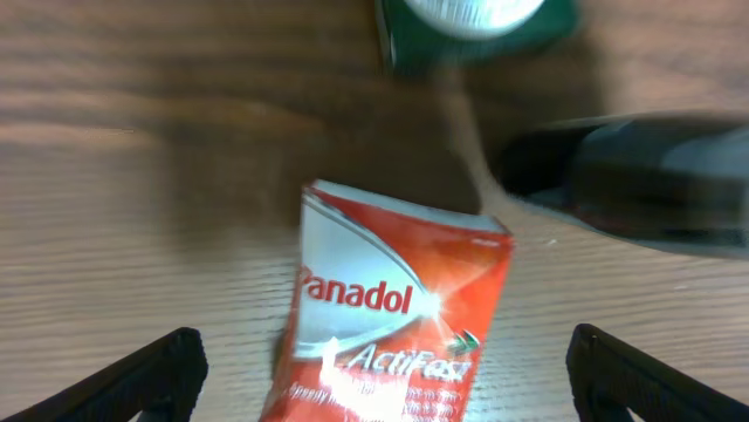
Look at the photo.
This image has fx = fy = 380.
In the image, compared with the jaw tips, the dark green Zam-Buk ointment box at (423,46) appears higher.
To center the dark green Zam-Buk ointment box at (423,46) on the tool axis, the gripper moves 1.5 centimetres right and 6.6 centimetres up.
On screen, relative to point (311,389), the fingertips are higher.
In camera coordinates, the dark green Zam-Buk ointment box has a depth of 12.0 centimetres.
